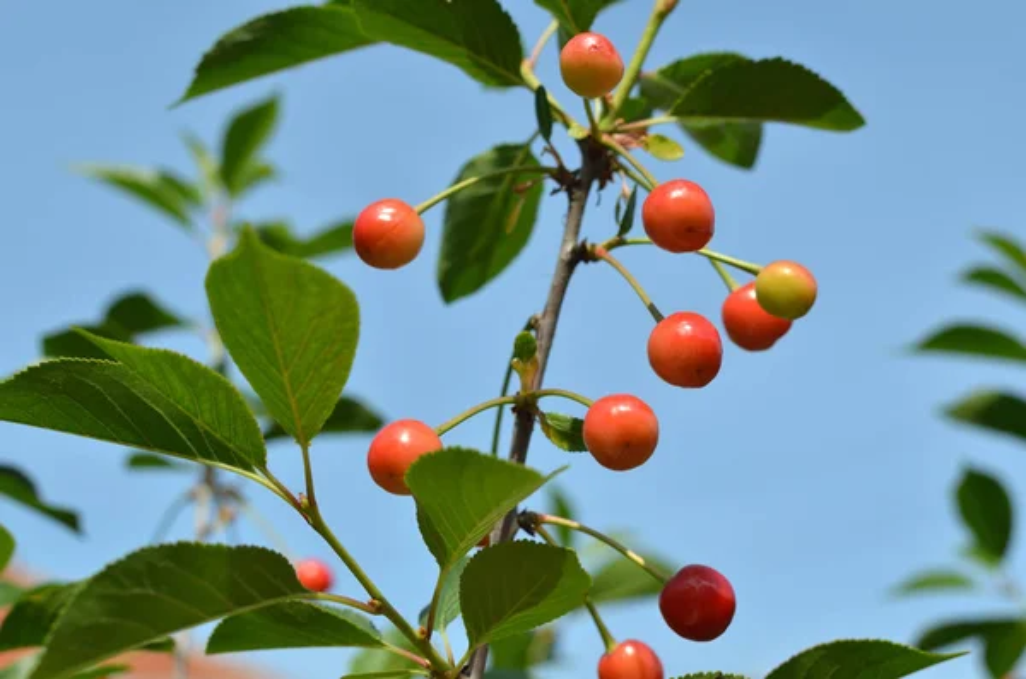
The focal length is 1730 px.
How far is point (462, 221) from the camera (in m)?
0.572
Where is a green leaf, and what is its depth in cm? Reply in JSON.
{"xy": [286, 330], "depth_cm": 37.6}
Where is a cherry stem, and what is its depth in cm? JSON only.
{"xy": [477, 180], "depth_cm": 47.2}
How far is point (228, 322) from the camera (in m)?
0.378
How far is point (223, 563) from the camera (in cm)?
37.5
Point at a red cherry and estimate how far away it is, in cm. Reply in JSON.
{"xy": [698, 602], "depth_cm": 40.6}
